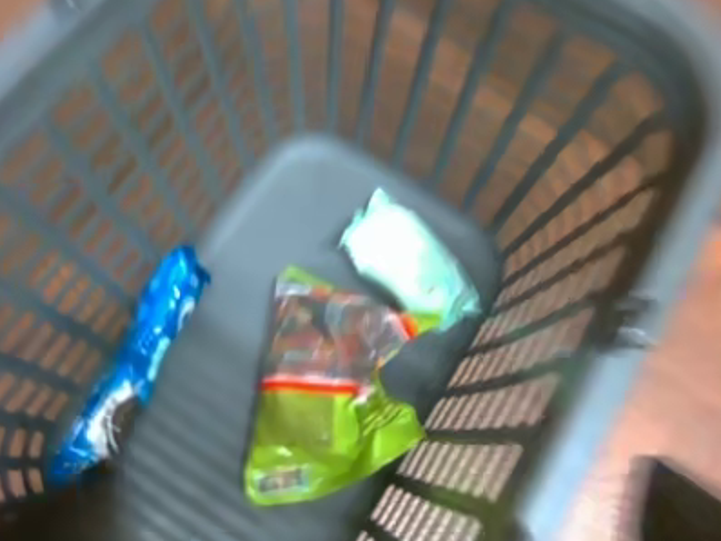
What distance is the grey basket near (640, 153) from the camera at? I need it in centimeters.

It's 30.9 cm away.

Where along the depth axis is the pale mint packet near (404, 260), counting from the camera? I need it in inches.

That's 18.2 in.

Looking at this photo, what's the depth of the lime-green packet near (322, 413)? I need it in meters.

Its depth is about 0.428 m.

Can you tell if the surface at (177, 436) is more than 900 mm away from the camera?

no

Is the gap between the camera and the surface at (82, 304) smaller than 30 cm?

no

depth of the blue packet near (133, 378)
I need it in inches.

Around 16.2 in.

